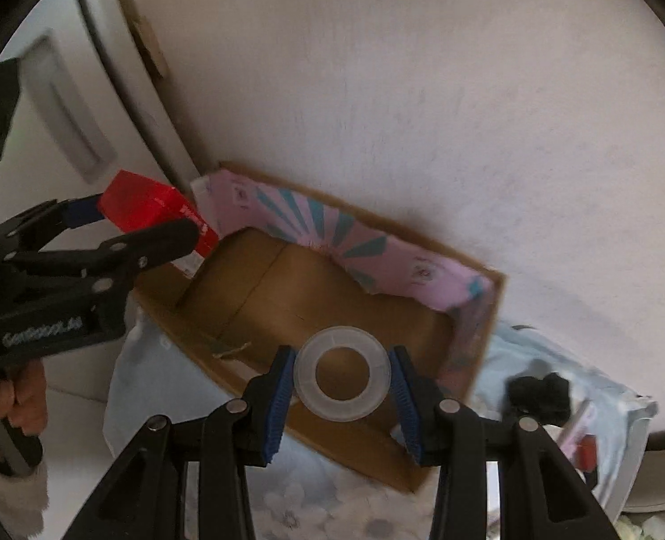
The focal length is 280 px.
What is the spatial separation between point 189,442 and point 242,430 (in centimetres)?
1.7

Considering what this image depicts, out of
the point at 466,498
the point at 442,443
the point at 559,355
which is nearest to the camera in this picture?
the point at 466,498

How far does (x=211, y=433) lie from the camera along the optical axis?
0.191 feet

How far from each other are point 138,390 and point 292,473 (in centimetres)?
20.6

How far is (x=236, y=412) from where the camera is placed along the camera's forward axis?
2.68 inches

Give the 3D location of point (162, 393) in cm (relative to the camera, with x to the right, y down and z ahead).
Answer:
(-19.6, 13.8, 24.5)

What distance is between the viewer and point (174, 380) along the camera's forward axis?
0.836 ft

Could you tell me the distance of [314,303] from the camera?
30.5cm

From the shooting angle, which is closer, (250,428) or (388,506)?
(250,428)

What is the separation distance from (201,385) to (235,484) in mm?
255

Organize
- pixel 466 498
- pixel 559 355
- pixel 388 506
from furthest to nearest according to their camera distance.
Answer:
1. pixel 559 355
2. pixel 388 506
3. pixel 466 498

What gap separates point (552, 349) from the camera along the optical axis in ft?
0.777

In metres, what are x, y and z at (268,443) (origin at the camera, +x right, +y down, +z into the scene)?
(-0.018, 0.047, 0.063)

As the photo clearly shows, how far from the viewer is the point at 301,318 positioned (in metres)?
0.296

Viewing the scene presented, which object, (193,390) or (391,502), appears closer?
(391,502)

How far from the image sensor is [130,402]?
234mm

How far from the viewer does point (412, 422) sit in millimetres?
74

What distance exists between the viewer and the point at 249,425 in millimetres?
67

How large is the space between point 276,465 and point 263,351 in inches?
4.77

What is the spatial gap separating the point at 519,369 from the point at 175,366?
378mm

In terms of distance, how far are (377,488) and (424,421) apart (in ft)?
0.574

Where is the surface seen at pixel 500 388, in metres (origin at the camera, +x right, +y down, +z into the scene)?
(0.166, 0.115, 0.215)

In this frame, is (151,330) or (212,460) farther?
(151,330)
